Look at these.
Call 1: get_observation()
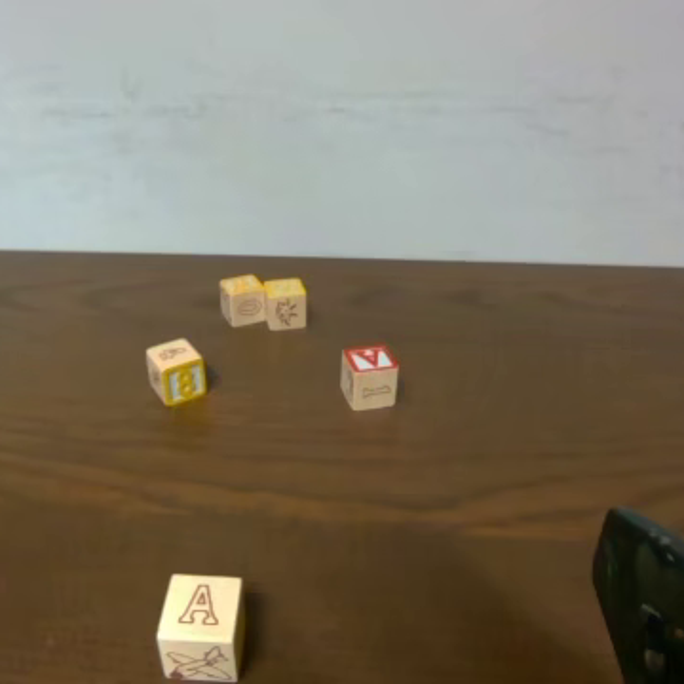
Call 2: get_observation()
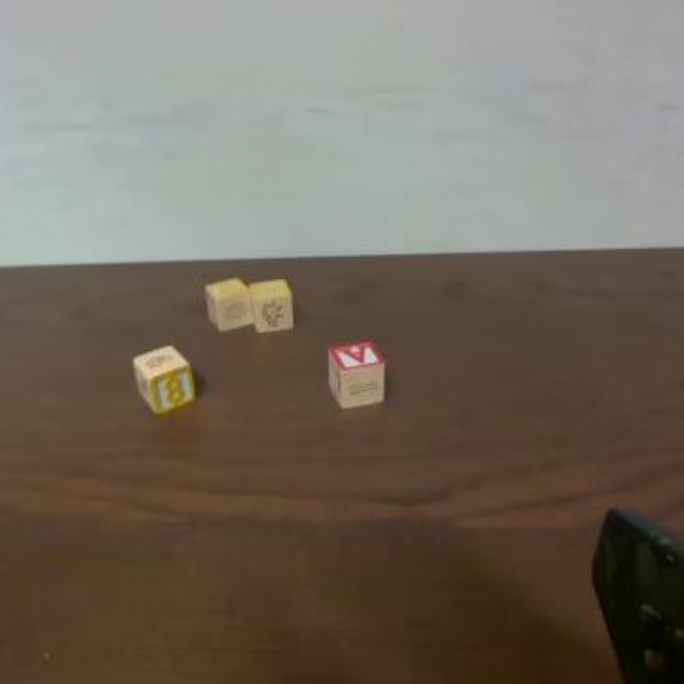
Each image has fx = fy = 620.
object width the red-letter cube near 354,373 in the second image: 3.5 cm
